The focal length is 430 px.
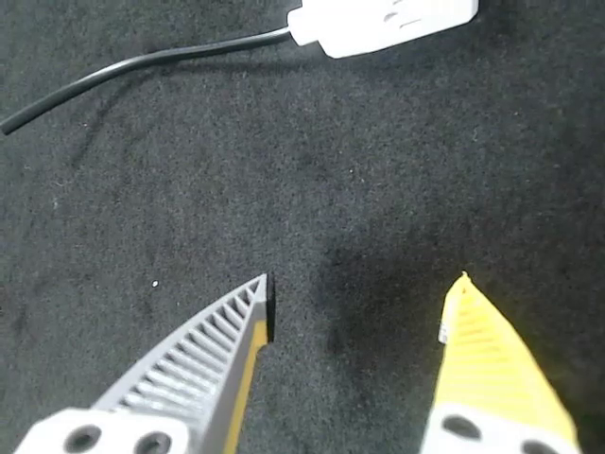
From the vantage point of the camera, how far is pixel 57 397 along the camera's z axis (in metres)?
0.177

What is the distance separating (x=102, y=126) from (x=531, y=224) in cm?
16.6

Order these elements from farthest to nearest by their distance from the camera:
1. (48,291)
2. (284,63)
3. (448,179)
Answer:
(48,291)
(284,63)
(448,179)

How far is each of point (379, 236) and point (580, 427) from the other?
0.074m

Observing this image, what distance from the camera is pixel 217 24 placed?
16.8cm

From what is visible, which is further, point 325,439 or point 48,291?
point 48,291

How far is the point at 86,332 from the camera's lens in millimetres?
175

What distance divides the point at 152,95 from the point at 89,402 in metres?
0.125

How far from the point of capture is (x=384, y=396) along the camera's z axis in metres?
0.132

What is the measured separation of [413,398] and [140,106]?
14.9 cm

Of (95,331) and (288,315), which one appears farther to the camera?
(95,331)

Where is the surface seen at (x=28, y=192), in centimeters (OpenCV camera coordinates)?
(-11.9, -1.3, 19.5)

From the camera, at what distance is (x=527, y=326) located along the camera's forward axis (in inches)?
4.79

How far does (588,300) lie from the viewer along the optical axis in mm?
118

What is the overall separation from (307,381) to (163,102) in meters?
0.120

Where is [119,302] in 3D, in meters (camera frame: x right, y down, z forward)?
(-0.069, 0.032, 0.171)

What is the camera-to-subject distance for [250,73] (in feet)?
0.529

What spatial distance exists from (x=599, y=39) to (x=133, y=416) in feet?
0.505

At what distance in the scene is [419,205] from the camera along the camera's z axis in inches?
5.32

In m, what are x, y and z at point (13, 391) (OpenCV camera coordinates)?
(-0.121, 0.073, 0.186)

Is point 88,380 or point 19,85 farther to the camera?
point 19,85

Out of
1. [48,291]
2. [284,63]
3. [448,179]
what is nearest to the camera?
[448,179]

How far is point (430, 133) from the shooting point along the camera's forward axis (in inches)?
5.37
